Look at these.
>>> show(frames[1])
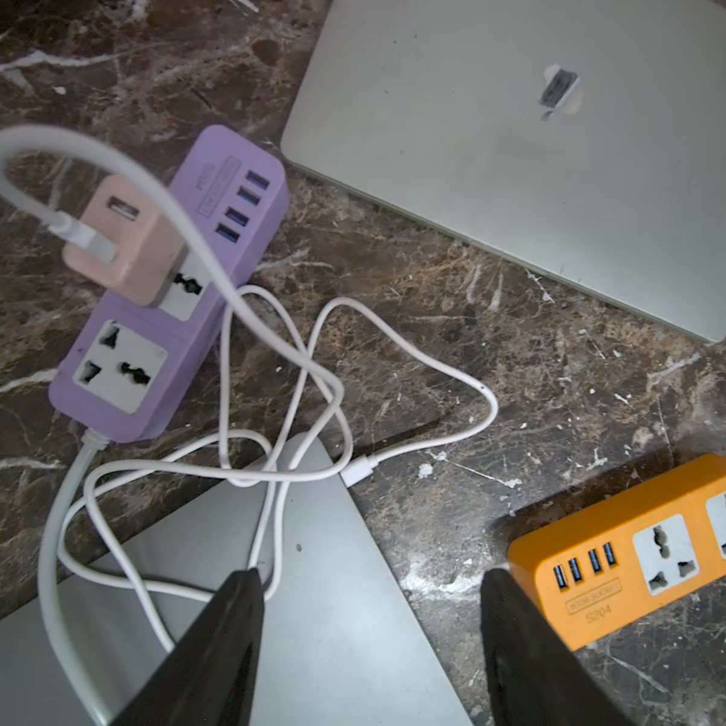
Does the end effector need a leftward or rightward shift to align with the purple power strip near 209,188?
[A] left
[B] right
[A] left

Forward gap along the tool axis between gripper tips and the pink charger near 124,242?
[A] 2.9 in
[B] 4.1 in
[B] 4.1 in

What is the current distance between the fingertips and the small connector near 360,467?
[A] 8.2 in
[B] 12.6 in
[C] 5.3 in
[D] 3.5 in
[C] 5.3 in

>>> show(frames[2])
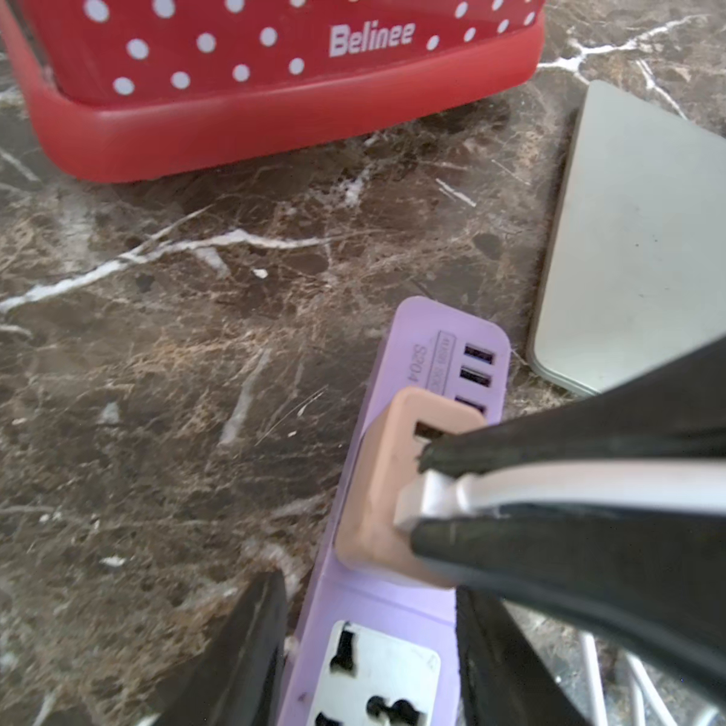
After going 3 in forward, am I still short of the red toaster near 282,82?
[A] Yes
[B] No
[A] Yes

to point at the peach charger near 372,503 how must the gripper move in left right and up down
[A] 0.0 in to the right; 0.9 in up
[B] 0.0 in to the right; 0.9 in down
[A] 0.0 in to the right; 0.9 in up

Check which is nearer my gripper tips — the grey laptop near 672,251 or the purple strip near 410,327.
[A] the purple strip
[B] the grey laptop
[A] the purple strip

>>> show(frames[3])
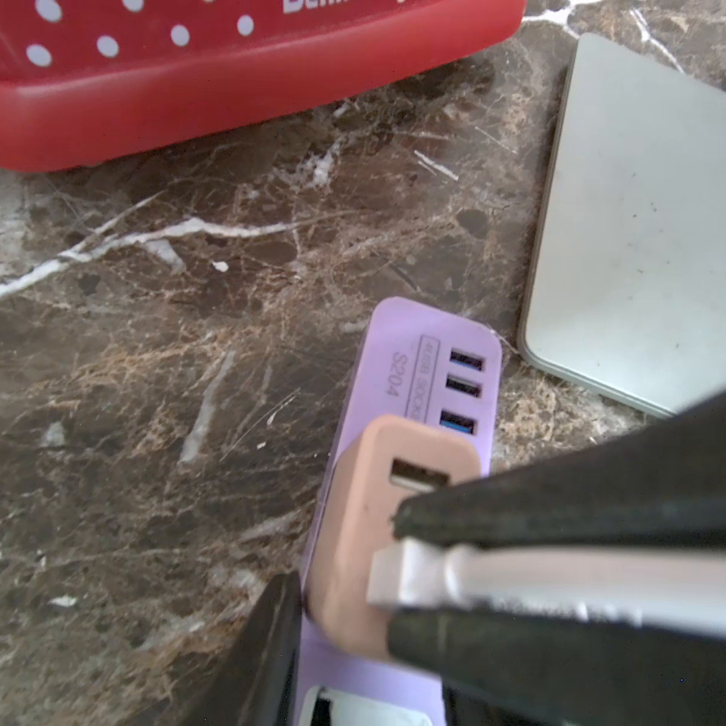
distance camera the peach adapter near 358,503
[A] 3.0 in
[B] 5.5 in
[A] 3.0 in

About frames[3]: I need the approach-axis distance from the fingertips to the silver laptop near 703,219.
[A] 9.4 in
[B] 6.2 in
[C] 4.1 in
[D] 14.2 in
[B] 6.2 in

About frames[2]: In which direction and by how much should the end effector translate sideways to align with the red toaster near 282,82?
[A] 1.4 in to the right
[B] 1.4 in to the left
[B] 1.4 in to the left

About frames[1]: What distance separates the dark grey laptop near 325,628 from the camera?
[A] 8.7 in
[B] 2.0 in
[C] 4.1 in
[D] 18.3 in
[A] 8.7 in

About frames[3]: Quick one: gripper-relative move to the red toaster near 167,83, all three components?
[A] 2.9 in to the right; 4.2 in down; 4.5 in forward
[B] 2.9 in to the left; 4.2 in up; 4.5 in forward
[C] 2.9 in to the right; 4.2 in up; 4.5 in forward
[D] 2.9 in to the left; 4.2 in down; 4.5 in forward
[B] 2.9 in to the left; 4.2 in up; 4.5 in forward

